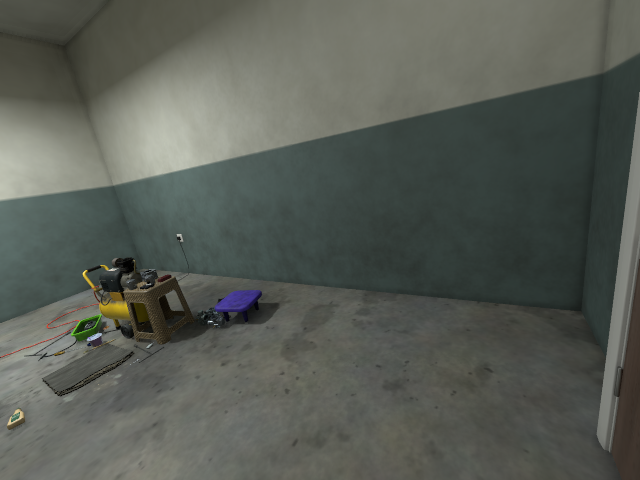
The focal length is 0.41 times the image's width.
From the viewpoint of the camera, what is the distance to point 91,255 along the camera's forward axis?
3.175 meters

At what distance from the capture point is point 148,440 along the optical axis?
3.572 feet

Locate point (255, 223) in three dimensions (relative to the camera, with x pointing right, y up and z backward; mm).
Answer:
(-552, 141, -2363)

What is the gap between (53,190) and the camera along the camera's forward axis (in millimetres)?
2900

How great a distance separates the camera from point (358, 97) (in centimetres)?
162.6

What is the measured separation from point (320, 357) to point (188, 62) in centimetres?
239.3

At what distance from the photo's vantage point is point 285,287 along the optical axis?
2.302m

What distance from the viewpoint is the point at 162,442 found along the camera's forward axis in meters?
1.070

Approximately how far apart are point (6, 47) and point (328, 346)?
4024 millimetres

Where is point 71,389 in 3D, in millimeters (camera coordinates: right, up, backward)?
(-1315, -791, -1461)

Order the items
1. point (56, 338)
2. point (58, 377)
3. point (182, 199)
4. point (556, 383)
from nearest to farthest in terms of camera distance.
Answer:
point (556, 383)
point (58, 377)
point (56, 338)
point (182, 199)

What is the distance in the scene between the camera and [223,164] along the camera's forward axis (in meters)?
2.338

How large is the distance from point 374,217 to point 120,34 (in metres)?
2.823

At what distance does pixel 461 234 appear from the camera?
157.5 centimetres

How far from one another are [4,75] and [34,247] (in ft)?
5.390

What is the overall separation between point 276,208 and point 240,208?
1.312ft

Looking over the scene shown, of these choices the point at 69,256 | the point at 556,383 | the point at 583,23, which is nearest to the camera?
the point at 556,383

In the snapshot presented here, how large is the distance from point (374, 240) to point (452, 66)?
1032mm

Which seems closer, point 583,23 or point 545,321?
point 583,23

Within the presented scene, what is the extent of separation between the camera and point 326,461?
90.1 centimetres

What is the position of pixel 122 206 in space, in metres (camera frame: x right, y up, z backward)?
(-2.443, 0.414, -3.415)

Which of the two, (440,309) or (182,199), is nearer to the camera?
(440,309)
